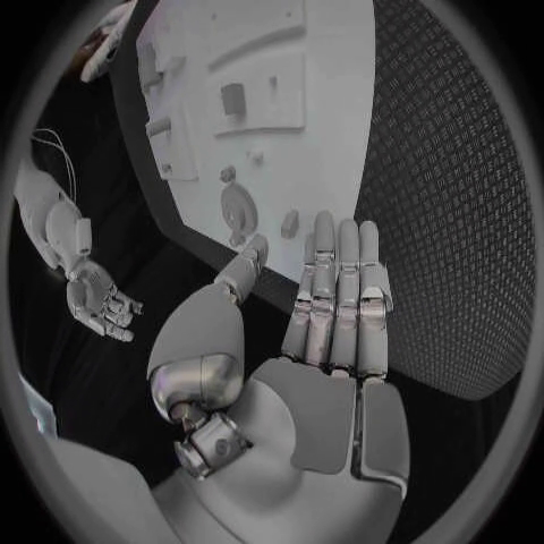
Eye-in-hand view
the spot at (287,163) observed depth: 5 inches
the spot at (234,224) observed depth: 8 inches
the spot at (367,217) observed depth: 5 inches
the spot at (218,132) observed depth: 5 inches
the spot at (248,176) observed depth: 6 inches
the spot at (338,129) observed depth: 4 inches
